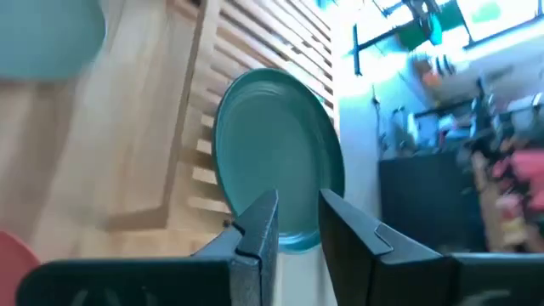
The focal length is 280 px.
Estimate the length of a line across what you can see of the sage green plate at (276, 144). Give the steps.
Real size ≈ 18.6 cm
Edge pixels: (239, 77), (317, 244)
Apparent size = √((317 - 239)² + (244 - 77)²) = 184 px
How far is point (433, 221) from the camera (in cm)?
239.8
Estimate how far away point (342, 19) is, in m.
3.12
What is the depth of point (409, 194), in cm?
259.5
